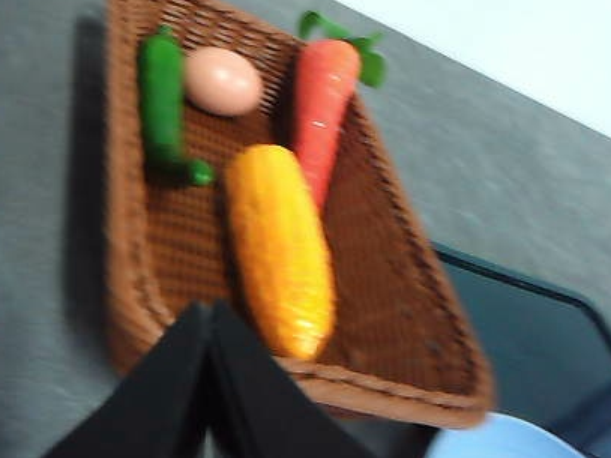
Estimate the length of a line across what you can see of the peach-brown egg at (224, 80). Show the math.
Actual size ≈ 4.5 cm
Opposite edges: (224, 48), (224, 116)
Apparent size = 116 - 48 = 68 px
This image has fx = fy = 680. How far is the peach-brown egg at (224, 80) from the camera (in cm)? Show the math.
Distance from the camera = focal length · actual size / apparent size = 680 · 4.5 / 68 = 45.0 cm
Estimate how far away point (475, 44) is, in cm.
92.8
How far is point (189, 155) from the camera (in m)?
0.423
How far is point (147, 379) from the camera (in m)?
0.092
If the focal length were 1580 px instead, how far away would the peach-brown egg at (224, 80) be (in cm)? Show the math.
Distance from the camera = focal length · actual size / apparent size = 1580 · 4.5 / 68 = 104.6 cm
